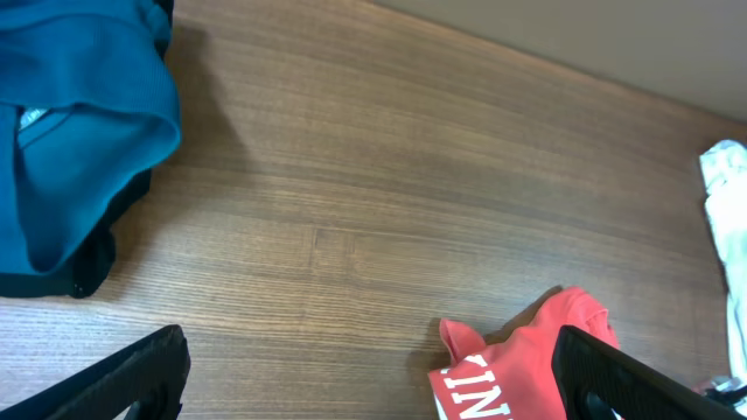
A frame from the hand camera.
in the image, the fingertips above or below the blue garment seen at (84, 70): below
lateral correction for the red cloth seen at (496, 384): right
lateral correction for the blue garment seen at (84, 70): left
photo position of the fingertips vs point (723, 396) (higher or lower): higher
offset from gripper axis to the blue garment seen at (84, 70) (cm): left 17.5 / up 4.9
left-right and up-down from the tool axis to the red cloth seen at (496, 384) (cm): right 10.4 / down 20.1
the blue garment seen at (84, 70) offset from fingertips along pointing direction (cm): 16.9
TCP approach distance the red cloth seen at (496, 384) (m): 0.152
